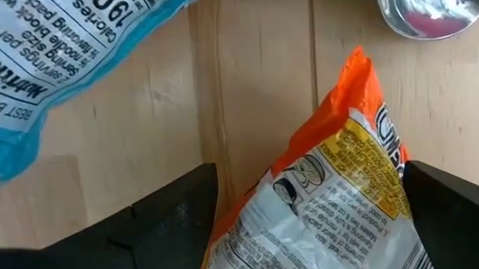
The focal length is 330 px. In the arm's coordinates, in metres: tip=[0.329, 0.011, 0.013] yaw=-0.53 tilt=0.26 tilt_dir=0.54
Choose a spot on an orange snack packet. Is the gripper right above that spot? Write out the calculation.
Orange snack packet: pixel (334, 217)
Spot straight below the gripper: (321, 183)
Error right in the image ≈ 0.001 m
Error up in the image ≈ -0.006 m
Image right, in the arm's axes = (cos(yaw), sin(yaw)) = (cos(-0.53), sin(-0.53)) = (0.863, -0.506)
Image up, in the arm's axes = (-sin(yaw), cos(yaw)) = (0.506, 0.863)
Move = error right × image right + error up × image up = 0.001 × (0.863, -0.506) + (-0.006) × (0.506, 0.863) = (-0.002, -0.006) m
New position = tip + move = (0.329, 0.011) + (-0.002, -0.006) = (0.327, 0.005) m
Length of the move = √((-0.002)² + (-0.006)²) = 0.006 m
Lined up (within 0.02 m)? 0.006 < 0.02, so yes
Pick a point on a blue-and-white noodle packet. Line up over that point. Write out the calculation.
Blue-and-white noodle packet: pixel (77, 19)
Spot straight below the gripper: (321, 183)
Error right in the image ≈ -0.060 m
Error up in the image ≈ 0.046 m
Image right, in the arm's axes = (cos(yaw), sin(yaw)) = (cos(-0.53), sin(-0.53)) = (0.863, -0.506)
Image up, in the arm's axes = (-sin(yaw), cos(yaw)) = (0.506, 0.863)
Move = error right × image right + error up × image up = -0.060 × (0.863, -0.506) + 0.046 × (0.506, 0.863) = (-0.029, 0.070) m
New position = tip + move = (0.329, 0.011) + (-0.029, 0.070) = (0.300, 0.081) m
Length of the move = √((-0.029)² + 0.070²) = 0.076 m
Lined up before the move (within 0.02 m)? 0.076 ≥ 0.02, so no
